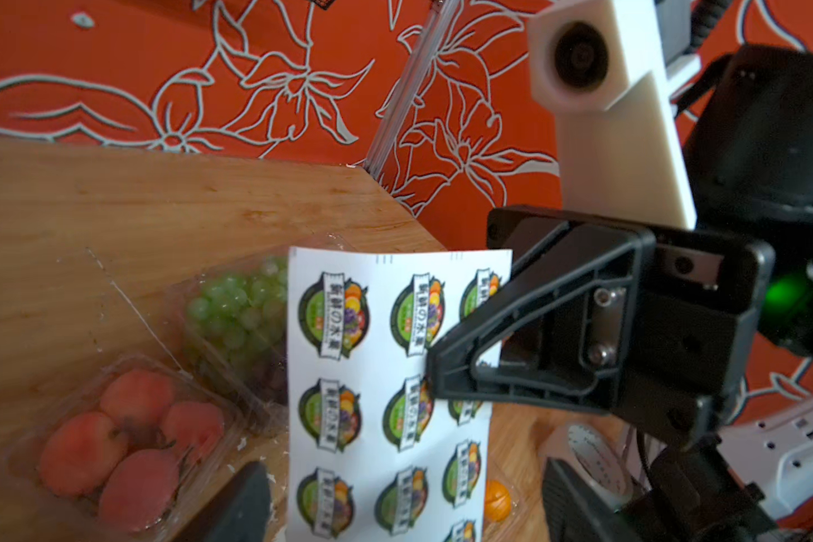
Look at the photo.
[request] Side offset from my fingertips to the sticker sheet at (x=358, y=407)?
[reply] left 13 mm
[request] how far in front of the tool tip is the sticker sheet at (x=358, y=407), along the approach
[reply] around 21 mm
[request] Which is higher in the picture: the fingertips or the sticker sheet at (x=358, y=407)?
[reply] the sticker sheet at (x=358, y=407)
